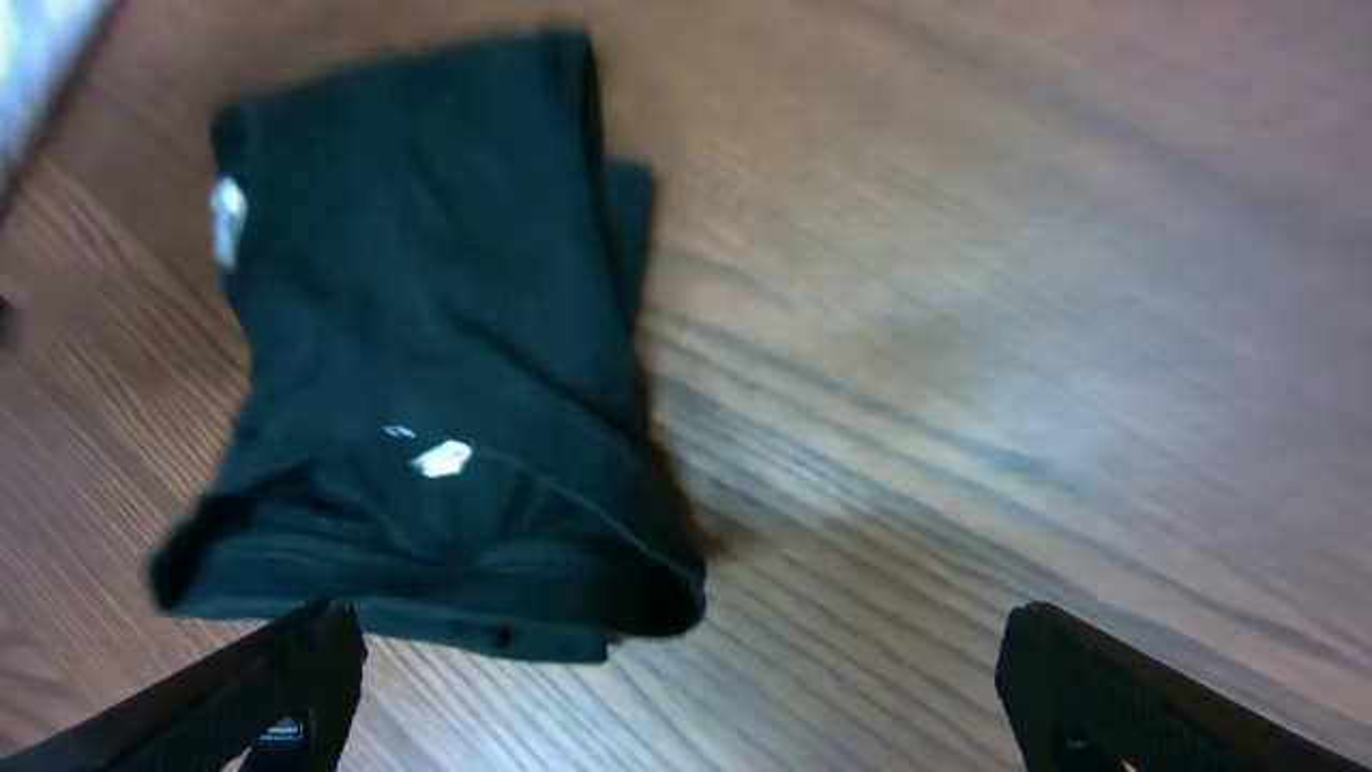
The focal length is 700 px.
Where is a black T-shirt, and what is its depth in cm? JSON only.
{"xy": [440, 492], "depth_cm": 20.6}
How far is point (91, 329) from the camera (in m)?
0.287
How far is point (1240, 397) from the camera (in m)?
0.177
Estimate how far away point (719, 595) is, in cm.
20.9
